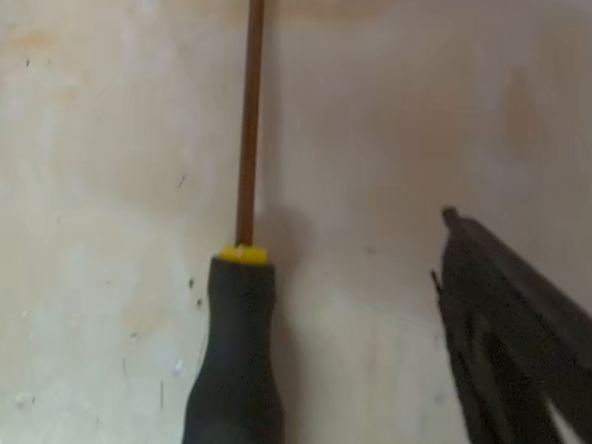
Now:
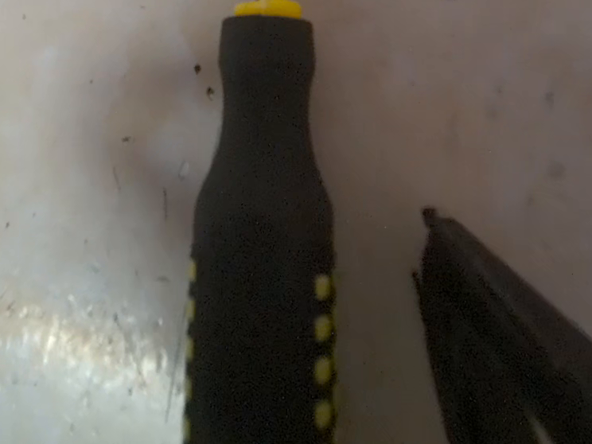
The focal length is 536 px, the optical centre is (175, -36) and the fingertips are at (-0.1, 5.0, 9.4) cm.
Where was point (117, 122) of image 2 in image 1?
[127, 320]
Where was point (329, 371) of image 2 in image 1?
out of view
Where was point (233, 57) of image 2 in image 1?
[219, 294]
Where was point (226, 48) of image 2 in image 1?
[212, 280]
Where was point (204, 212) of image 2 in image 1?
[193, 408]
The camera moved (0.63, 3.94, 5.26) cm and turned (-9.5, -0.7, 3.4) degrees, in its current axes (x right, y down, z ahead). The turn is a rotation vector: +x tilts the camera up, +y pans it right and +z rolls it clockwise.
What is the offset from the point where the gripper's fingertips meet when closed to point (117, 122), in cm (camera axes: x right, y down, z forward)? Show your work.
In image 1: (127, 320)
Lens distortion: small, but non-square pixels can throw off triangulation
Depth ≈ 12.5 cm
Right of the camera ≈ -1.3 cm
Down from the camera ≈ 3.5 cm
Offset = (right, down, depth) - fingertips = (-1.3, 3.5, 12.5) - (-0.1, 5.0, 9.4) = (-1.2, -1.5, 3.1) cm
Is that point where the fingertips would close? no
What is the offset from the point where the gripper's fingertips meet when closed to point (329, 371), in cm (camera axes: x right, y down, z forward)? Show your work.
In image 1: out of view, so can't triangulate
Depth ≈ 8.1 cm
Right of the camera ≈ 2.3 cm
Down from the camera ≈ 5.8 cm
Offset = (right, down, depth) - fingertips = (2.3, 5.8, 8.1) - (-0.1, 5.0, 9.4) = (2.4, 0.8, -1.3) cm
Is that point where the fingertips would close? maybe
